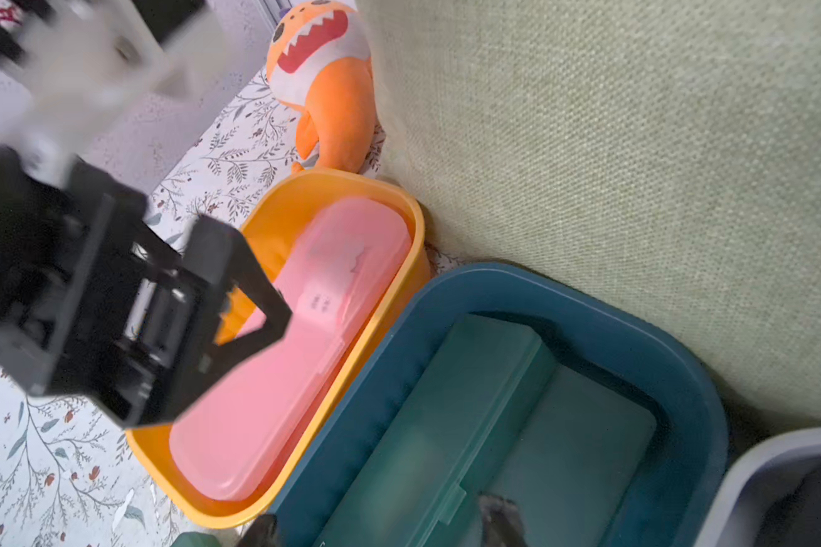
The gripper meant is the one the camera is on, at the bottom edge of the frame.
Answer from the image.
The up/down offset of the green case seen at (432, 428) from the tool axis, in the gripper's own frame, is 8.0cm down.
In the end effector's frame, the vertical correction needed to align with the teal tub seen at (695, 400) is 3.4cm down.
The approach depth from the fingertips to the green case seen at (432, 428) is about 12.2cm.
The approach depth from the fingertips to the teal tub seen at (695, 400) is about 8.9cm.
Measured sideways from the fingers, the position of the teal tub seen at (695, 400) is 14.2cm to the right.
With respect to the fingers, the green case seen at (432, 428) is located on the right.
